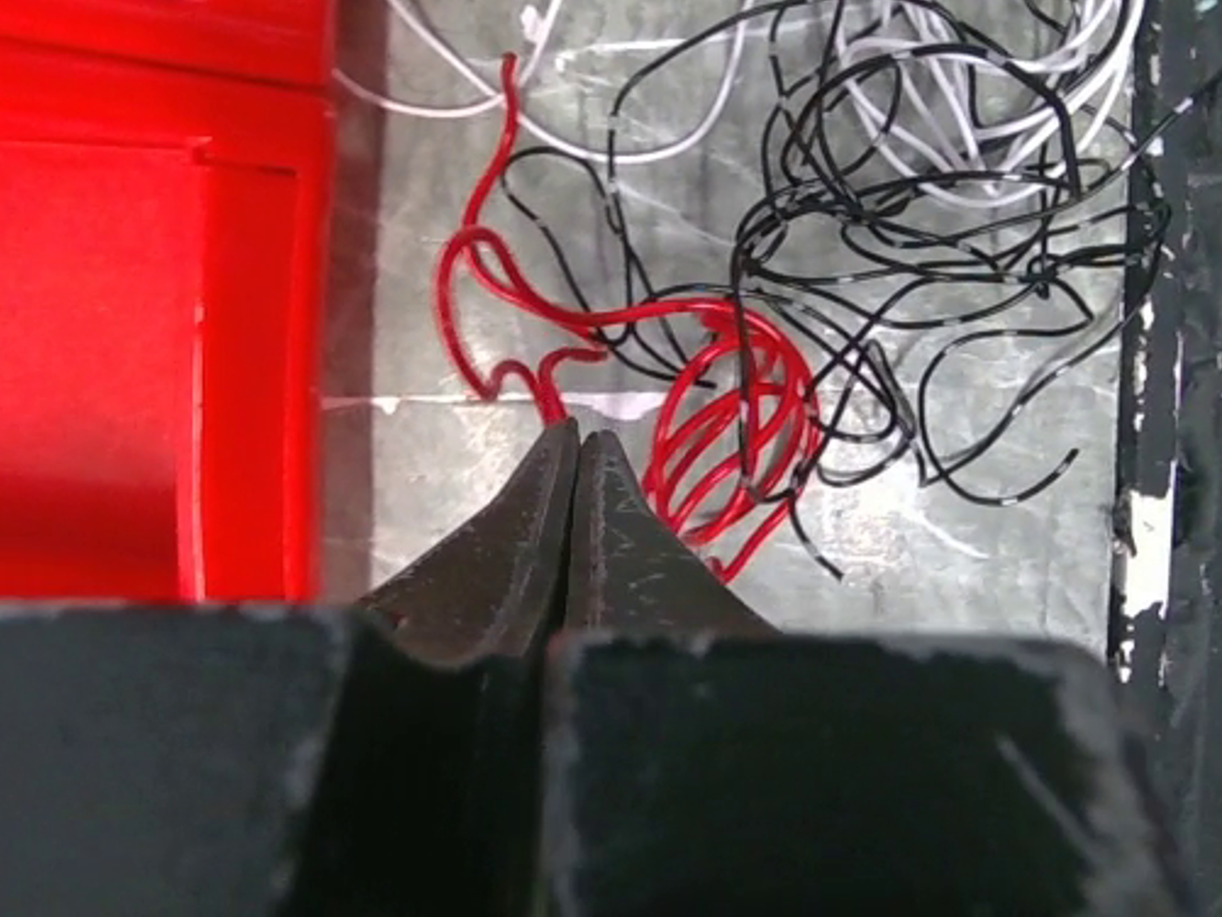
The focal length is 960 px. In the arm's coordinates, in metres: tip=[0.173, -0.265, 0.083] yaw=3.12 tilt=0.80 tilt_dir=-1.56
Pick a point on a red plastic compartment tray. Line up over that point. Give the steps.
Red plastic compartment tray: at (86, 235)
Going straight down, the gripper lands at: (613, 387)
Gap right in the picture ≈ -0.122 m
Gap up in the picture ≈ 0.034 m
Picture right, in the arm's axes = (cos(yaw), sin(yaw)) = (cos(3.12), sin(3.12)) = (-1.000, 0.022)
Picture up, in the arm's axes = (-sin(yaw), cos(yaw)) = (-0.022, -1.000)
Move = gap right × picture right + gap up × picture up = -0.122 × (-1.000, 0.022) + 0.034 × (-0.022, -1.000) = (0.121, -0.037) m
Target = tip + move = (0.173, -0.265) + (0.121, -0.037) = (0.294, -0.302) m
Length of the move = √(0.121² + (-0.037)²) = 0.127 m
Lined up before the move (within 0.02 m)? 0.127 ≥ 0.02, so no
